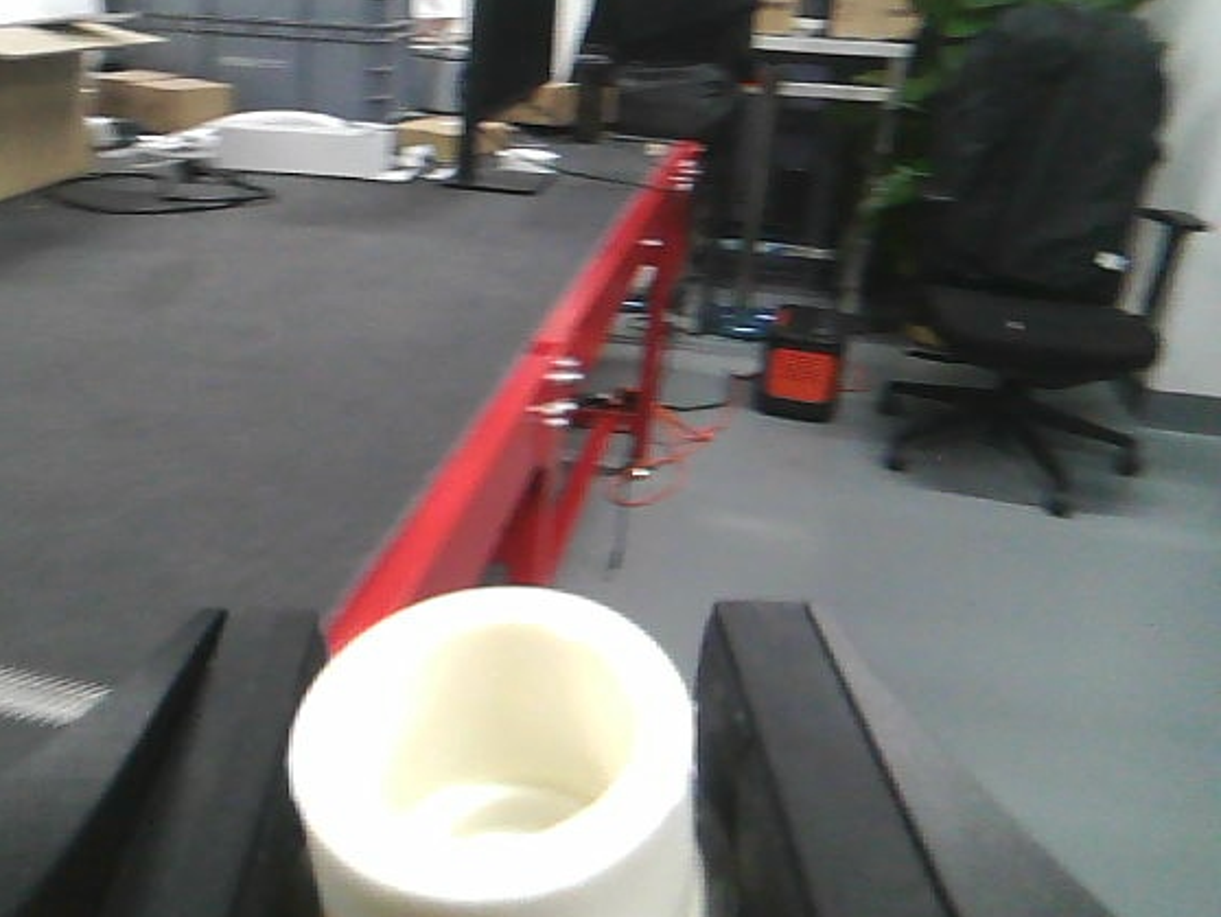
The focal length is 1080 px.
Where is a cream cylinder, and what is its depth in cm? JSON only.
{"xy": [489, 751], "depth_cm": 11.1}
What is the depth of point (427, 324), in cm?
111.9
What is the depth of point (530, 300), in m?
1.289
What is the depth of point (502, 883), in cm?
7.9
